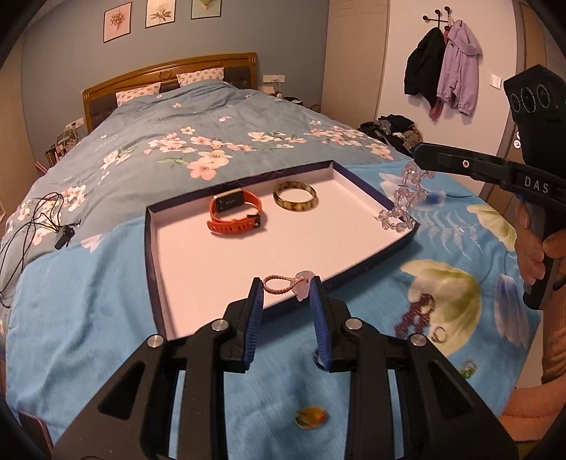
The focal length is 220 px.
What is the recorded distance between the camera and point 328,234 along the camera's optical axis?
260mm

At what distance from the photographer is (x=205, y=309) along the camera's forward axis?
0.178 metres

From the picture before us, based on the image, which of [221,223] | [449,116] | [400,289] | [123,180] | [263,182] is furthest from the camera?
[449,116]

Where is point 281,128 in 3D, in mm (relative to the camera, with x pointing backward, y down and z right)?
(-883, -433, -20)

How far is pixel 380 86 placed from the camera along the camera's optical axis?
154.3cm

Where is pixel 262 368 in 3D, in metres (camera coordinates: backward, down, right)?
(-0.144, 0.109, -0.018)

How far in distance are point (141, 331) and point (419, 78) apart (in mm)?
1836

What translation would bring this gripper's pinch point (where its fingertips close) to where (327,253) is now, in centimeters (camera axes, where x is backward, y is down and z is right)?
(-10.6, -0.6, 4.6)

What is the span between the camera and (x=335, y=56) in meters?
1.831

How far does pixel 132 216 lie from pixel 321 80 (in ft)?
8.642

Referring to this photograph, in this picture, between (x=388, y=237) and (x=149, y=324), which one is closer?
(x=149, y=324)

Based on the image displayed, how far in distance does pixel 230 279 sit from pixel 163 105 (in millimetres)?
1672

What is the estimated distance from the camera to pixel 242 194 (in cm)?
28.0

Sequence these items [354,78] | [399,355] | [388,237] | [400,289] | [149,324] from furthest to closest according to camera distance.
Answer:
[354,78]
[388,237]
[400,289]
[149,324]
[399,355]

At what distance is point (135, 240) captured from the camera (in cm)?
23.1

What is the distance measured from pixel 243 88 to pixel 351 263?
7.064 feet

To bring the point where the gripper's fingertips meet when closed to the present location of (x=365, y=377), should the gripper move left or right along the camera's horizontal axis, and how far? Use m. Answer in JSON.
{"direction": "right", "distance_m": 0.025}

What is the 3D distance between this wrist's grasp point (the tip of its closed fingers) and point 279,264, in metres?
0.092

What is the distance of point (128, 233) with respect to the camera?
9.37 inches

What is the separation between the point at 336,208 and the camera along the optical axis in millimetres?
298

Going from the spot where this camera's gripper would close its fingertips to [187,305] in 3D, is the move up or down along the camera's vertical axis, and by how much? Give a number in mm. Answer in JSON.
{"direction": "down", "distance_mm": 37}

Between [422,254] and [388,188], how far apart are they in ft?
0.510

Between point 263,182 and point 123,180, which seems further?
point 123,180

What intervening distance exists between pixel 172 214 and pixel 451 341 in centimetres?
36.1

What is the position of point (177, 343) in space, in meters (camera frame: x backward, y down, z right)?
(-0.068, 0.045, -0.042)

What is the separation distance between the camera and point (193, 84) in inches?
56.38

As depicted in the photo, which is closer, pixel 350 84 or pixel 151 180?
pixel 151 180
